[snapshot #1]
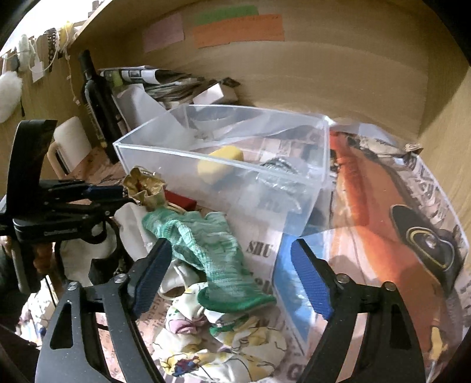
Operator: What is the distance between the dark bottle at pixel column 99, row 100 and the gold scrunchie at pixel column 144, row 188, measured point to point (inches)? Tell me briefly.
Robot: The distance is about 11.2 inches.
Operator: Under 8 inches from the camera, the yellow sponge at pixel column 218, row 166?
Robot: yes
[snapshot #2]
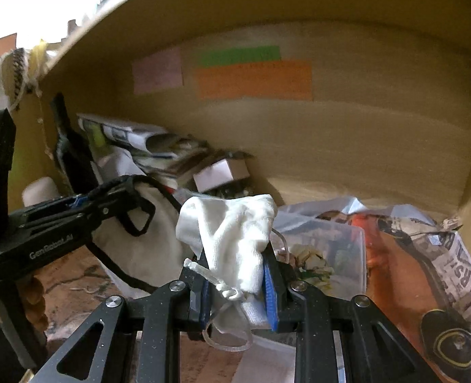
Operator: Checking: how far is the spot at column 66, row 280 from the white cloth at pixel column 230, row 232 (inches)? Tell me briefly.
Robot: Close to 12.6 inches.
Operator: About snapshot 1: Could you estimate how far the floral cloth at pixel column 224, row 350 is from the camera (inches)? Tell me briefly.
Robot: I'd estimate 3.7 inches.
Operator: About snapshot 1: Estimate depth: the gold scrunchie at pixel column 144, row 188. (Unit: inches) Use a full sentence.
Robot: The camera is 6.6 inches from the gold scrunchie at pixel column 144, row 188.
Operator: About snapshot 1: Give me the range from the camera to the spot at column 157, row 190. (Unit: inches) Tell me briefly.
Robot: Its depth is about 6.4 inches.
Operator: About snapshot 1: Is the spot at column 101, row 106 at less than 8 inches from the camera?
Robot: no
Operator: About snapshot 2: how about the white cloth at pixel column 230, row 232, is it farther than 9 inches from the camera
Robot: no
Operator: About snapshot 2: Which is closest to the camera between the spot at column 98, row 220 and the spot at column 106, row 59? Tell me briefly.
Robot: The spot at column 98, row 220 is closer.
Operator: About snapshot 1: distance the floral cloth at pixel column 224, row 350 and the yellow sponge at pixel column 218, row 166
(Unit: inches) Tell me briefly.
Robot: I get 5.8 inches.
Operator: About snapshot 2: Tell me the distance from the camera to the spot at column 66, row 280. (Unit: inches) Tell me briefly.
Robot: 9.1 inches from the camera.
